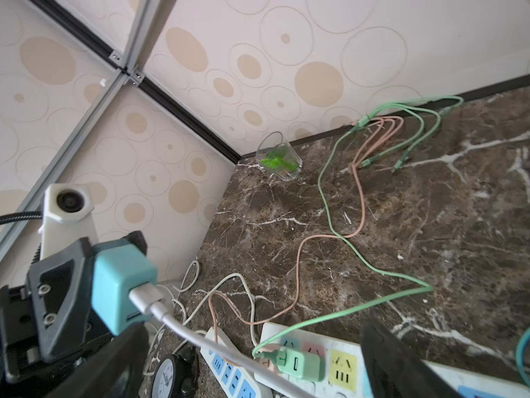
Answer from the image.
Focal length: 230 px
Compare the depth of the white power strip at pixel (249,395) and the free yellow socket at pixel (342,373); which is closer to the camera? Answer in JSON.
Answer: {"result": "free yellow socket"}
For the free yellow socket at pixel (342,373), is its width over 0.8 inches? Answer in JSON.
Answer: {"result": true}
